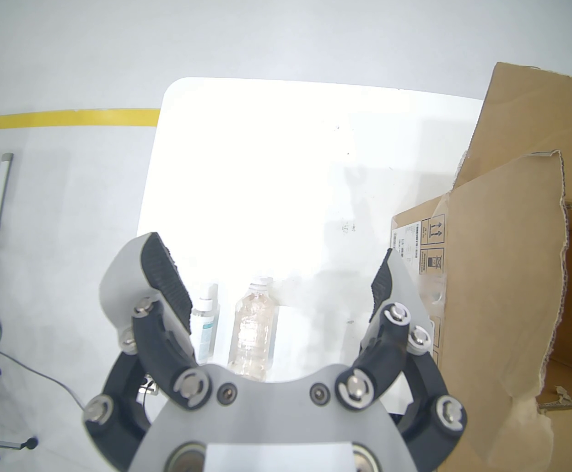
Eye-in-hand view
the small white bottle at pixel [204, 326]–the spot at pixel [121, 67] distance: 158.2 centimeters
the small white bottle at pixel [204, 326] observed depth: 36.7 centimeters
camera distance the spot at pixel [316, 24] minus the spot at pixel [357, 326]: 71.9 centimeters
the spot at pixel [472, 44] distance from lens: 106.6 centimeters
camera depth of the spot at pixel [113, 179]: 109.4 centimeters
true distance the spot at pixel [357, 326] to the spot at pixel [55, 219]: 158.1 centimeters
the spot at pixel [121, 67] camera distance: 114.4 centimeters
